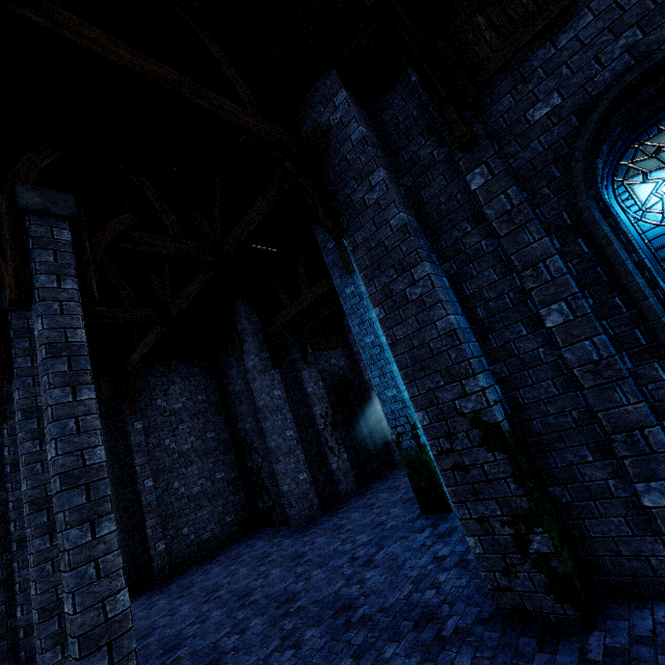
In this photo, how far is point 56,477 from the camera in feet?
12.5

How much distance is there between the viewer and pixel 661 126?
11.3ft

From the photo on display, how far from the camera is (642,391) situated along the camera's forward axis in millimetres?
3311

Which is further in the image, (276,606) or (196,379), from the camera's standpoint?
(196,379)

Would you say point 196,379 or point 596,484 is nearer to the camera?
point 596,484

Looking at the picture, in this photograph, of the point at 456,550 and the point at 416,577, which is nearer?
the point at 416,577

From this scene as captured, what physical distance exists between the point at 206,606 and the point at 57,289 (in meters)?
7.09

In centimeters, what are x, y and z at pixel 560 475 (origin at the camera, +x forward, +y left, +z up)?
(379, -260, -163)

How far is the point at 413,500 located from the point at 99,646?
766cm

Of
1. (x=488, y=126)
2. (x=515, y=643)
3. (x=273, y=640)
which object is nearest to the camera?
(x=515, y=643)

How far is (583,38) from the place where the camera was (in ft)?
11.6

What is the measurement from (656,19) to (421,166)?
2499 millimetres

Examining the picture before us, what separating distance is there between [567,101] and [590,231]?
4.98 ft

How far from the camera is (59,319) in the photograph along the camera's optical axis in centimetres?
446

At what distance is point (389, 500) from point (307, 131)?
9.92 m

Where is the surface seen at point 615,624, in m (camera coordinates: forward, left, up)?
(3.19, -2.71, -2.80)

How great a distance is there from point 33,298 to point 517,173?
6407 millimetres

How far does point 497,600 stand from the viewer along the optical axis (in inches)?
150

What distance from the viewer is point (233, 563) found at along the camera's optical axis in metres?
9.51

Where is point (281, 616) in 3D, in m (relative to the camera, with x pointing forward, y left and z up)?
(5.61, 0.87, -4.79)

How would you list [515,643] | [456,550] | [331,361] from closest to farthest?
[515,643] < [456,550] < [331,361]

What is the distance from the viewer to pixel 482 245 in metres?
4.27

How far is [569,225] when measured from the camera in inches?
144
